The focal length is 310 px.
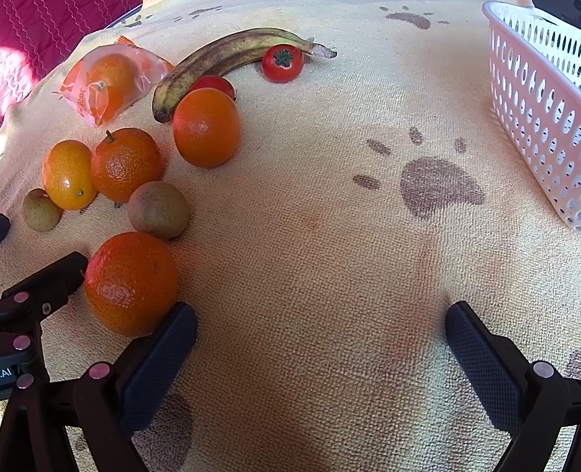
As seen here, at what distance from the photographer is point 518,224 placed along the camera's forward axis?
0.398ft

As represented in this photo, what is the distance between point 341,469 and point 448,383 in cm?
4.9

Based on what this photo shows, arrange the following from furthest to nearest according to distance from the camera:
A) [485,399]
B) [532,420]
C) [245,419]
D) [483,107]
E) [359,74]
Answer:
[359,74] > [483,107] > [245,419] > [485,399] > [532,420]

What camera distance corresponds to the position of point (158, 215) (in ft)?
0.403

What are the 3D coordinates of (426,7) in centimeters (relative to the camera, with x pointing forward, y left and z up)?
(25.4, -14.9, 26.1)

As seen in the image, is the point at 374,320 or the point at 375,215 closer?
the point at 374,320

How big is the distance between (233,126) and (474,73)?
193 mm

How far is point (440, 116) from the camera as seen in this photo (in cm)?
16.4

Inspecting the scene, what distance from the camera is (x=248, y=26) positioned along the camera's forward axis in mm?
241

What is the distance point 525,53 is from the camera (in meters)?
0.085

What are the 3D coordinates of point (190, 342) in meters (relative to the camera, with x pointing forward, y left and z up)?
(0.106, 0.037, -0.040)

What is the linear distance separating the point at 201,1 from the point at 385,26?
282mm

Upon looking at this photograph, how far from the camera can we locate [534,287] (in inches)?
4.13

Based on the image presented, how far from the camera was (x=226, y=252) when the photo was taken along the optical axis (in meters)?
0.131

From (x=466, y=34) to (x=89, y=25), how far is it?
1.082 metres

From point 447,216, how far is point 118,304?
141 millimetres

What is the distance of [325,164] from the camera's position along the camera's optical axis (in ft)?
0.498

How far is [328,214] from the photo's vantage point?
0.136 metres

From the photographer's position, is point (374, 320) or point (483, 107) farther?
point (483, 107)

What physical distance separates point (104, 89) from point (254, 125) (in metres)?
0.117

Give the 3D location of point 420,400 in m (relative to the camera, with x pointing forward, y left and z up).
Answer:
(0.091, -0.044, -0.059)

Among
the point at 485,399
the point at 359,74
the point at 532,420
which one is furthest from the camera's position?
the point at 359,74
